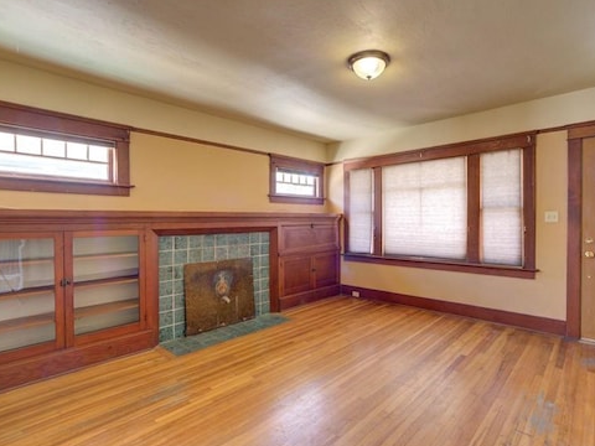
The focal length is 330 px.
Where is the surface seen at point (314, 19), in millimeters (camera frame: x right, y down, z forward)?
(128, -1403, 2248)

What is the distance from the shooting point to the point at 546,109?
11.4ft

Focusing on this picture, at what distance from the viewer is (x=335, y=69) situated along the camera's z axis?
299cm

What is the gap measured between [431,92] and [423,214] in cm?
180

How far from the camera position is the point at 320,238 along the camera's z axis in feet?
17.7

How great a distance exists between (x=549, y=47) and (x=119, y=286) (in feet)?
14.7

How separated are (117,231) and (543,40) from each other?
4.06 metres

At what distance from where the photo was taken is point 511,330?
11.9ft

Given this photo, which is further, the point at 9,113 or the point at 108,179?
the point at 108,179

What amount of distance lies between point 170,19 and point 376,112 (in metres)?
2.60

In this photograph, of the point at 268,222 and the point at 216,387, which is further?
the point at 268,222

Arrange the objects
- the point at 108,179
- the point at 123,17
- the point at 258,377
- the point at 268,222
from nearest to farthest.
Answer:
1. the point at 123,17
2. the point at 258,377
3. the point at 108,179
4. the point at 268,222

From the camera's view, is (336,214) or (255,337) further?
(336,214)

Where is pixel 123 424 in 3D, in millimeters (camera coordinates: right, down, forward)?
(-1135, 1334, 2268)

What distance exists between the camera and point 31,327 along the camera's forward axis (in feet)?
9.83

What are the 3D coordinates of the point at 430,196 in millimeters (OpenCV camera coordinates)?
(1939, -381, 4540)

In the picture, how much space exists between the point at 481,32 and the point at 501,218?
239 cm

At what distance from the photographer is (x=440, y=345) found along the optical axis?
3.31 metres

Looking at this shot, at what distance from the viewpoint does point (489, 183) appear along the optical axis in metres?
3.96

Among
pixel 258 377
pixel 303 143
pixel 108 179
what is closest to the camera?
pixel 258 377

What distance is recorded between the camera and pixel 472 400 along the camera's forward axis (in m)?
2.30

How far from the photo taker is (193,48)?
273 cm

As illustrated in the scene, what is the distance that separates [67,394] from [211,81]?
9.73 feet
